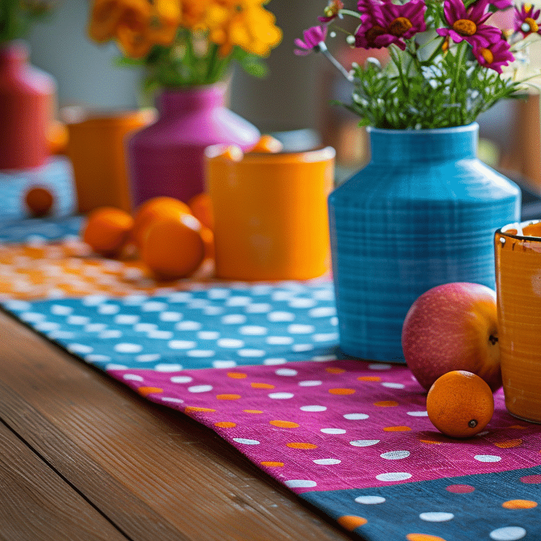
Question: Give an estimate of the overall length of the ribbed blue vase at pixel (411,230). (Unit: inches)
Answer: 7.2 inches

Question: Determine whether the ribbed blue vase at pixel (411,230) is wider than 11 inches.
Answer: No

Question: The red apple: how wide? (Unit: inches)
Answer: 2.6 inches

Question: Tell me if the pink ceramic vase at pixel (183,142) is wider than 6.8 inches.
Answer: No

